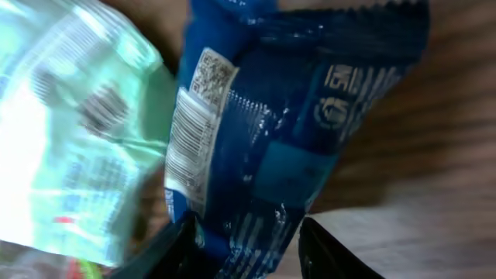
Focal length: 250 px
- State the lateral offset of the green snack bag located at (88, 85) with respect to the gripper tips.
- About 5.0cm left, I think.
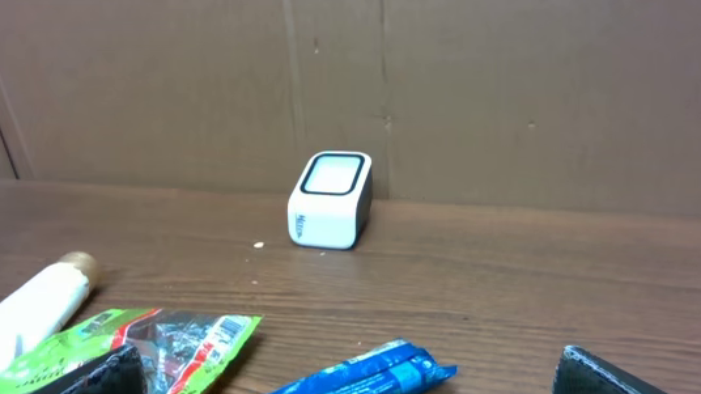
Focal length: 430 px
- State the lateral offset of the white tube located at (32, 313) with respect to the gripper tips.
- About 29.4cm left, I think.
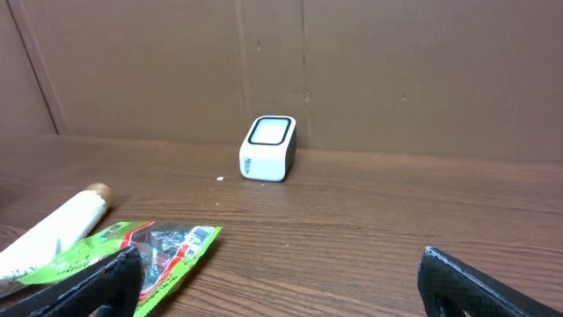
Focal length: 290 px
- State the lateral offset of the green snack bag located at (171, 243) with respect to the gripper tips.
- About 13.5cm left, I think.
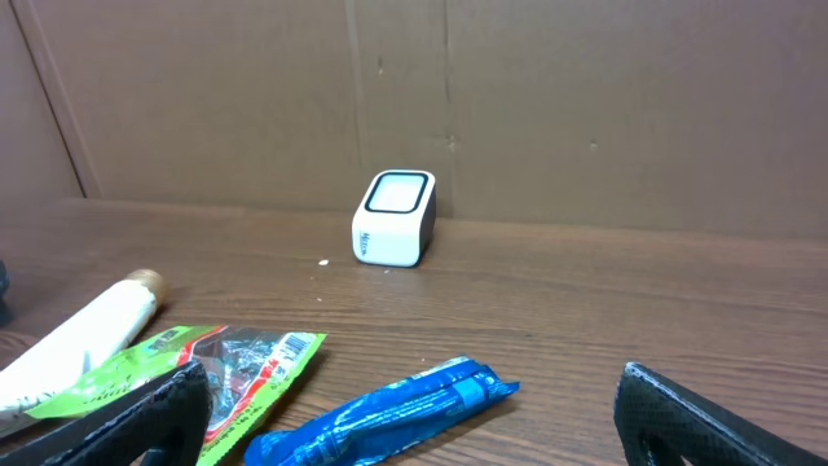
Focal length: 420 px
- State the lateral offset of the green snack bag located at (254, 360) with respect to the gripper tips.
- About 13.1cm left, I think.
